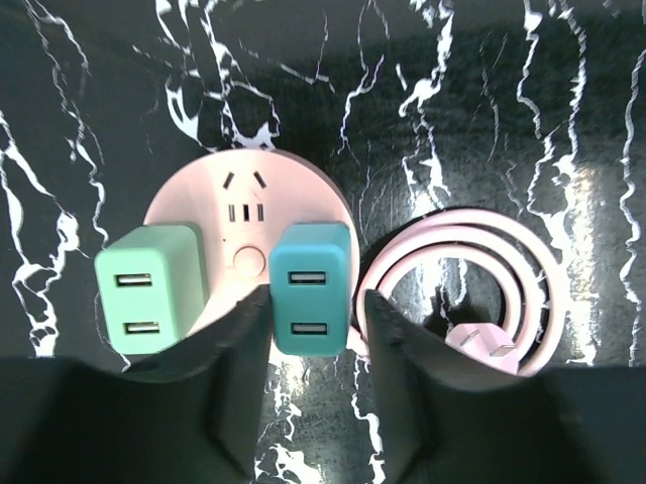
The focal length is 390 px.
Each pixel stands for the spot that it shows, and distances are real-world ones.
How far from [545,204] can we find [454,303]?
0.225 feet

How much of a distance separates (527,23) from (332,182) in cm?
11.4

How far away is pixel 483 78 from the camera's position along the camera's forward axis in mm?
184

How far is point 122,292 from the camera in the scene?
0.433 ft

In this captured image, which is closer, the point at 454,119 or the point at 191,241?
the point at 191,241

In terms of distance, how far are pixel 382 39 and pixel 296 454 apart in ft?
0.773

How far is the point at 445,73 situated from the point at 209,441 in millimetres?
182

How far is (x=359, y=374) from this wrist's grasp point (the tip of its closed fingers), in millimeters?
96

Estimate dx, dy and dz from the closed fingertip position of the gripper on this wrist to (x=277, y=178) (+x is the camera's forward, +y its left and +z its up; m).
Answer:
(0.013, 0.018, 0.047)

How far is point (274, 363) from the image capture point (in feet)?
0.735

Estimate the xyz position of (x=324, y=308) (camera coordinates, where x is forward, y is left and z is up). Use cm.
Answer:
(12.9, 0.0, -2.0)

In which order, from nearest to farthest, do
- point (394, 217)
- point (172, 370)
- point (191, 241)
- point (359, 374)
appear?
point (172, 370) → point (191, 241) → point (394, 217) → point (359, 374)

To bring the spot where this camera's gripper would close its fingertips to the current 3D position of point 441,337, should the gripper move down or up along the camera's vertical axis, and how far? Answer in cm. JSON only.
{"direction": "down", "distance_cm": 3.1}

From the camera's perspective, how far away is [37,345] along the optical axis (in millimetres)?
223

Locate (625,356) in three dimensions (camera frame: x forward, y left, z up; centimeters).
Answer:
(22.0, -17.0, -6.3)

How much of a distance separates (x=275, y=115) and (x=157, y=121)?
0.058 metres

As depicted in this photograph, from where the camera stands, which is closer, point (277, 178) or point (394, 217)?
point (277, 178)

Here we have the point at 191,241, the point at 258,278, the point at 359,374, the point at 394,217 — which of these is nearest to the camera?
the point at 191,241

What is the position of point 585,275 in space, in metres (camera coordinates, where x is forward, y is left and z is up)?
(0.208, -0.140, -0.016)

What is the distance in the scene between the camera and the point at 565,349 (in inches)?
8.65

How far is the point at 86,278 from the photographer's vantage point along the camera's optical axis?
0.212 m

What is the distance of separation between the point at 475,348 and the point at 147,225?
0.164 m

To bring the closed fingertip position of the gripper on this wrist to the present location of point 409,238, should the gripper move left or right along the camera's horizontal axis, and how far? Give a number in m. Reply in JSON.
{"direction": "right", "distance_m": 0.044}

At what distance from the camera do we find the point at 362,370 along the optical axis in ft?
0.736

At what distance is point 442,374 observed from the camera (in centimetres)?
6.8

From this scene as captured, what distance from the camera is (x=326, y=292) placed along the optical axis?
0.127 metres

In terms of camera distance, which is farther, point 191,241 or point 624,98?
point 624,98
